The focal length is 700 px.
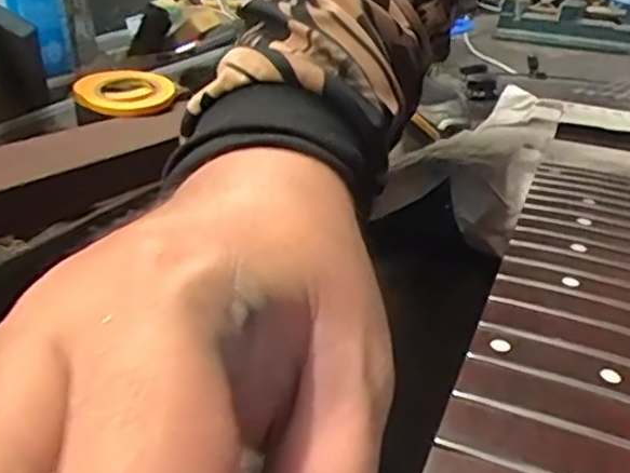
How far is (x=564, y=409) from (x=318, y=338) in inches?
3.72

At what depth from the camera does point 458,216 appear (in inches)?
15.03

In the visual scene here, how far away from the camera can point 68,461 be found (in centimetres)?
10.3

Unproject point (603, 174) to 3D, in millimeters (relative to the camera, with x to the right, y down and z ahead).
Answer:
(151, -33, 365)

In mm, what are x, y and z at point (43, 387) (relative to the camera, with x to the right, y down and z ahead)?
(-44, 24, 113)

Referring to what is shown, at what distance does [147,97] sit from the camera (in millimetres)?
467

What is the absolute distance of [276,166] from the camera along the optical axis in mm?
203

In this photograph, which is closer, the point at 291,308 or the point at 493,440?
the point at 291,308

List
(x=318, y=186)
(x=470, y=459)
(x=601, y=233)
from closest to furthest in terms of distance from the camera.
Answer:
(x=470, y=459)
(x=318, y=186)
(x=601, y=233)

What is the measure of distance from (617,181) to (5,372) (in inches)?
12.63

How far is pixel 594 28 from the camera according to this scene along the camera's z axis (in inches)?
36.76

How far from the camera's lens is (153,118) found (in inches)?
17.72

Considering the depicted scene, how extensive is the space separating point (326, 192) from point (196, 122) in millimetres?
67

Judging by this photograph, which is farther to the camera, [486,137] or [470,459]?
[486,137]

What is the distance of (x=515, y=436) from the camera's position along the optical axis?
18.8 cm

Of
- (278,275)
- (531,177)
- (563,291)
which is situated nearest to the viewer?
(278,275)

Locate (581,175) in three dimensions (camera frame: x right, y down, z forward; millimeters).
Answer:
(138, -32, 360)

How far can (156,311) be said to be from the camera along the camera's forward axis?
11.8cm

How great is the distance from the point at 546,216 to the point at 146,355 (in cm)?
24.1

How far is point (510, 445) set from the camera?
18.6 cm

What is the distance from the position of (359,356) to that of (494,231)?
246mm

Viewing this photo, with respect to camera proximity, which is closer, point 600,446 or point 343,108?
point 600,446

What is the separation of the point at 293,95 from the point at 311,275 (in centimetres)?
9.0
